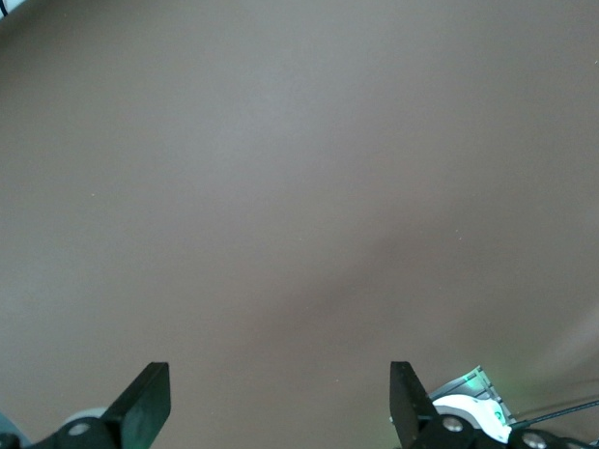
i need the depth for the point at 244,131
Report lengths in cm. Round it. 61
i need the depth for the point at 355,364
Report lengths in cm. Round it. 68
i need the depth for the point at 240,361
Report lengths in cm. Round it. 67
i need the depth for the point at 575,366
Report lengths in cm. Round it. 67
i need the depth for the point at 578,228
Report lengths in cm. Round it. 63
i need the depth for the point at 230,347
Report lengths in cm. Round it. 67
